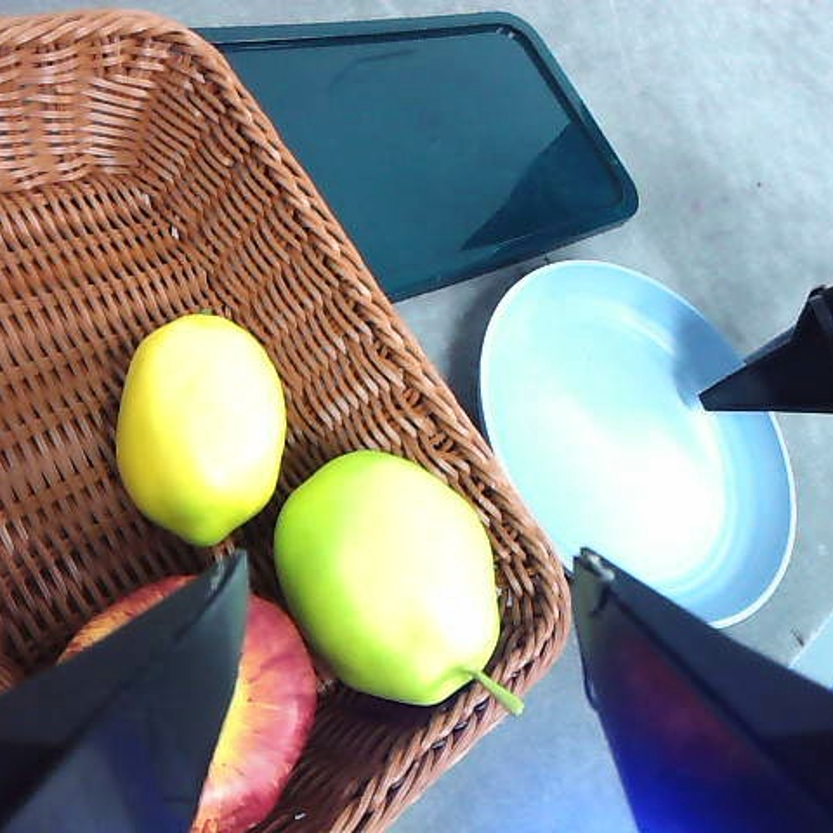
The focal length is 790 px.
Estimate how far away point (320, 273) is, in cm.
30.7
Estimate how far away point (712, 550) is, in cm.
41.9
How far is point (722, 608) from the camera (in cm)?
38.8
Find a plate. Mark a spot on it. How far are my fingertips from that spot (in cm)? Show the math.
Where the fingertips would meet: pixel (418, 606), depth ~ 12.3 cm
Plate: pixel (636, 436), depth ~ 42.7 cm
Ahead = object depth - fingertip depth = 42.7 - 12.3 = 30.4 cm
Right of the fingertips ~ 12.0 cm
Down from the fingertips ~ -1.9 cm
Straight-line distance = sqrt(ahead**2 + right**2 + down**2) = sqrt(30.4**2 + 12.0**2 + (-1.9)**2) = 32.7 cm
